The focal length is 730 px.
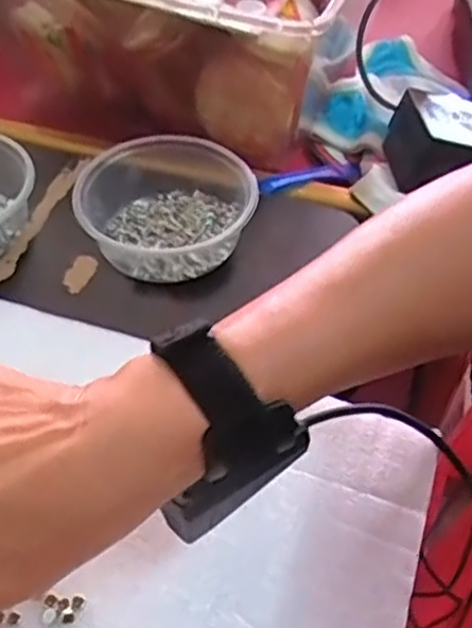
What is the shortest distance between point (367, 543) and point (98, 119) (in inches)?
17.37

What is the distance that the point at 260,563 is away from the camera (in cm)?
33.3

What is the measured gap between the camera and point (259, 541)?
34.0 centimetres

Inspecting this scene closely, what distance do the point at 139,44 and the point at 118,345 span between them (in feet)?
0.806

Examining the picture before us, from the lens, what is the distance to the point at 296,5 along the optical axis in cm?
56.5

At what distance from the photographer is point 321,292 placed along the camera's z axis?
276mm

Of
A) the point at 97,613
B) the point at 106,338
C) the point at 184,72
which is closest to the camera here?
the point at 97,613

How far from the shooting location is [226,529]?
343mm

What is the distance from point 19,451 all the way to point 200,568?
0.119 m

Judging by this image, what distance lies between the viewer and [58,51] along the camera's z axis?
0.583 meters

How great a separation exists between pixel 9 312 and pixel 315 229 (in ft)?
0.687

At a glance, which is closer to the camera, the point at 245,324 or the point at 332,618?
the point at 245,324

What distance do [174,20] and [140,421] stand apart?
1.176ft

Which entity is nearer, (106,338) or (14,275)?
(106,338)

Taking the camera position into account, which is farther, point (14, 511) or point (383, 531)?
point (383, 531)

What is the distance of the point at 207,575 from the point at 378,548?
8.3cm

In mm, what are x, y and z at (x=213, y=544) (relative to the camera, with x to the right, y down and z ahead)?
(-11, 109, 338)

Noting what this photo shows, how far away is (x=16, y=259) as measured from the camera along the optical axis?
48.2 centimetres

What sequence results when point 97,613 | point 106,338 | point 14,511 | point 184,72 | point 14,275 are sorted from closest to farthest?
point 14,511 → point 97,613 → point 106,338 → point 14,275 → point 184,72

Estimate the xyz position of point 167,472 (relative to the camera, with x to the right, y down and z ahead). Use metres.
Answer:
(-0.025, 0.056, 0.256)

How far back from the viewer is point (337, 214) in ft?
1.675

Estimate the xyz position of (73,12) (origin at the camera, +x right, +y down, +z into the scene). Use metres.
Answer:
(-0.127, -0.236, 0.579)

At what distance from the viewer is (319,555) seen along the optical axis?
0.338 metres
